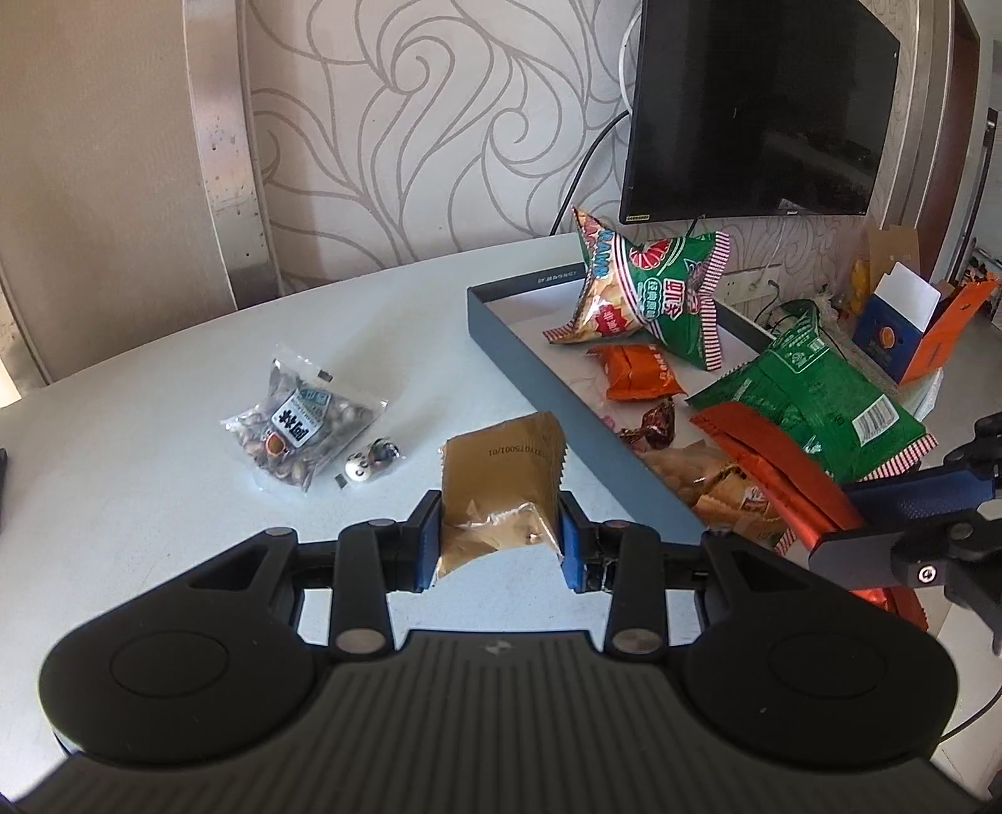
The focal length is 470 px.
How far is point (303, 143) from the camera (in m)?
0.429
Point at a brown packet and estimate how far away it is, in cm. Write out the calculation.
Location: (502, 473)
Edges: (442, 492), (558, 499)
Size in pixels = sqrt((558 - 442)^2 + (499 - 492)^2) = 116 px
Physical size ≈ 3.5 cm
Distance = focal length * physical size / size in pixels = 470 * 3.5 / 116 = 14.2 cm
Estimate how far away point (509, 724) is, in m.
0.042
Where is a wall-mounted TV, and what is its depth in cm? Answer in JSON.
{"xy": [763, 106], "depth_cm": 55.8}
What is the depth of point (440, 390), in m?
0.310
